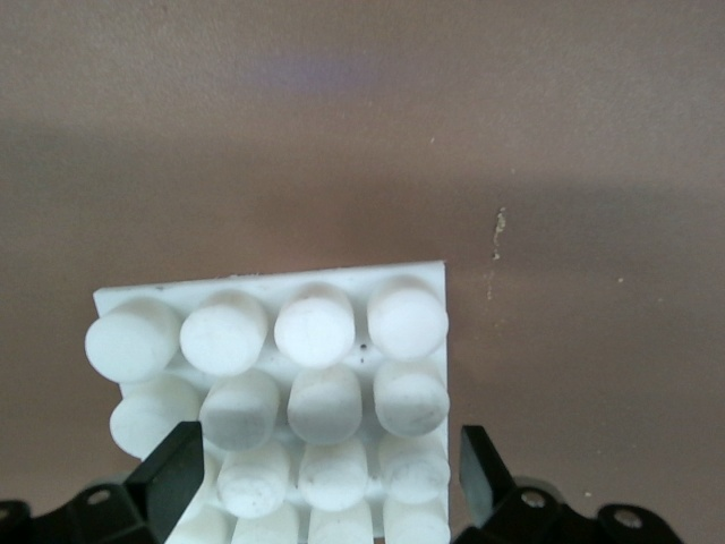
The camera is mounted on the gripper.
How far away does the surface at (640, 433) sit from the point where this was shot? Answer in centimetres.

Estimated at 19.2 centimetres.

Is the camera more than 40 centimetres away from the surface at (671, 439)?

Nope.

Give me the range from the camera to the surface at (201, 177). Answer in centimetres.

The camera is 15.0 centimetres from the surface at (201, 177).

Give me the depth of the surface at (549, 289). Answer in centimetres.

16.9 centimetres or so.

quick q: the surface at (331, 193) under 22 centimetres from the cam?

Yep.

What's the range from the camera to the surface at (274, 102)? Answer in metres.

I'd say 0.144 metres.

